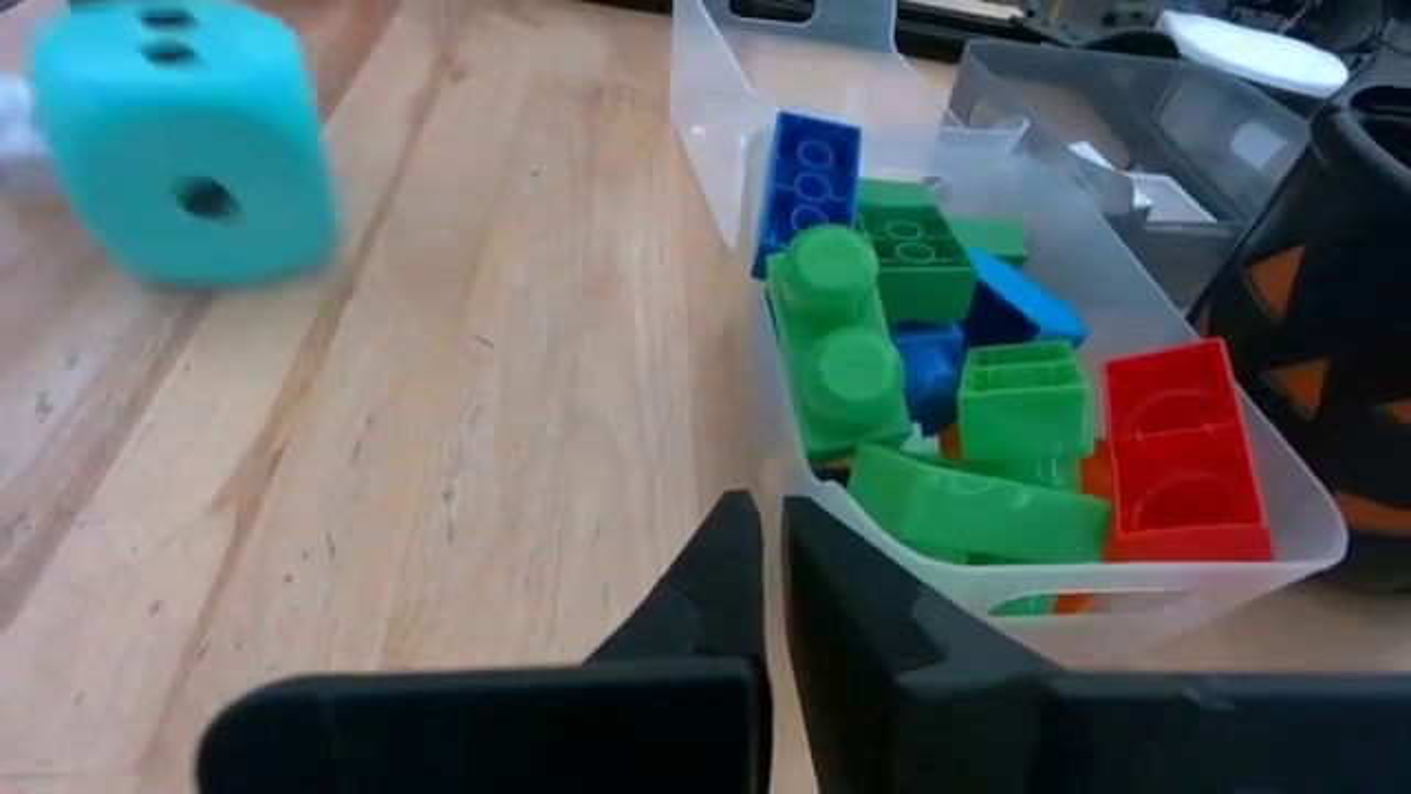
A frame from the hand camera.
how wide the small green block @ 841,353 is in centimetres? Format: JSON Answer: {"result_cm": 3.1}
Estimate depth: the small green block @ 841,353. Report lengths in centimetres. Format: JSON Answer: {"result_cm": 19.1}
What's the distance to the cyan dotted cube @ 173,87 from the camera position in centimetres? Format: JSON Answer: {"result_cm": 23.6}
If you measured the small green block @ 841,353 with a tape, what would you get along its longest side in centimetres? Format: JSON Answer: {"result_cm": 6.1}
